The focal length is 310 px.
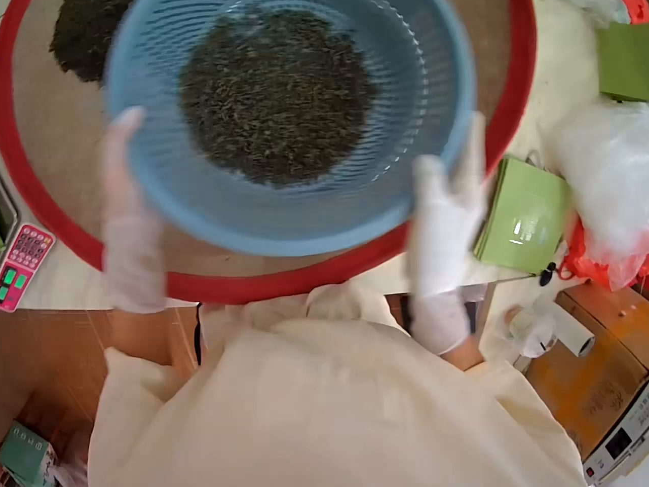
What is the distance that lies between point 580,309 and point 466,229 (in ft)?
2.367

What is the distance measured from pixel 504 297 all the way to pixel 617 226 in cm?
36.5

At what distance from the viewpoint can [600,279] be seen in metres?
0.614

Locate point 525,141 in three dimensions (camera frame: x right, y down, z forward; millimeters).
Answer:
(429, -224, 543)

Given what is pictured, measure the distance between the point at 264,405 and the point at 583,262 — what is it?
33.86 inches

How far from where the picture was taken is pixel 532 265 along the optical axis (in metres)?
0.633

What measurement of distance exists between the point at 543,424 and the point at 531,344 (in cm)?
48.7

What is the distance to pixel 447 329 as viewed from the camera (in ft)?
0.888

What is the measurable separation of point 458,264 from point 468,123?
0.409 ft

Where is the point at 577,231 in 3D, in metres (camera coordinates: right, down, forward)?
(0.649, -0.038, 0.607)

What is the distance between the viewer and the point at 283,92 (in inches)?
12.15

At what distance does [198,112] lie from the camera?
0.976 ft

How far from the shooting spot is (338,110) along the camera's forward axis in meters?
0.318

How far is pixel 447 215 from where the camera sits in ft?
0.767

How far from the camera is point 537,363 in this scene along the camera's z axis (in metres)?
0.763

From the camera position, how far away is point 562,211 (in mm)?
593

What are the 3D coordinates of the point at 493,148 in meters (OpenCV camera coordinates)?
(0.232, -0.133, 0.373)
